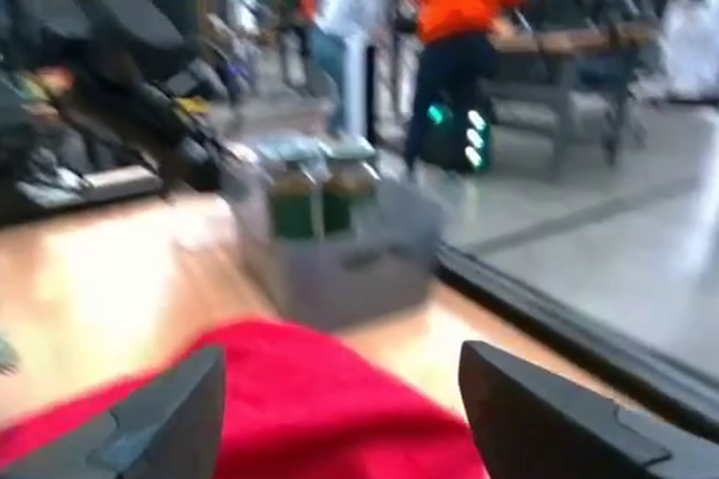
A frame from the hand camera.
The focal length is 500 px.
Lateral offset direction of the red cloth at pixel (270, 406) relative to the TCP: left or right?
Left.

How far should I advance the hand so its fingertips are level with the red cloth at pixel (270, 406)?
4.8 inches.

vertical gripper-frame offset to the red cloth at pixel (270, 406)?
3.7 inches down.

